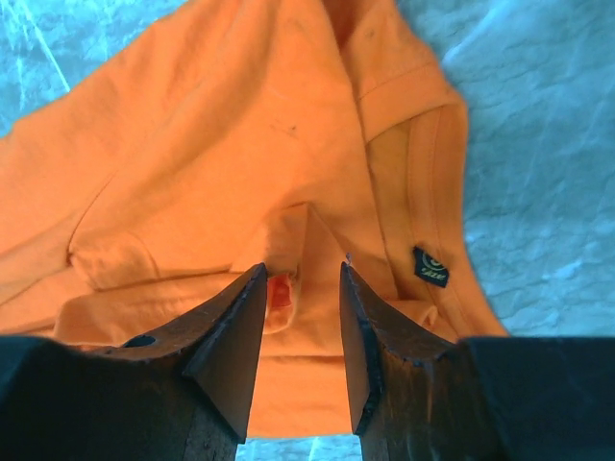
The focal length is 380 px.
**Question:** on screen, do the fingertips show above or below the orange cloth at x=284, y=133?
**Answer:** Below.

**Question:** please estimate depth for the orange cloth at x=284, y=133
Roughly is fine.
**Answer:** 16 cm.

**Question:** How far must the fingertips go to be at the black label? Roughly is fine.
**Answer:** 6 cm.

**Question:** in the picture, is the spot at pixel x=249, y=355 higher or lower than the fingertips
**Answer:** Lower.

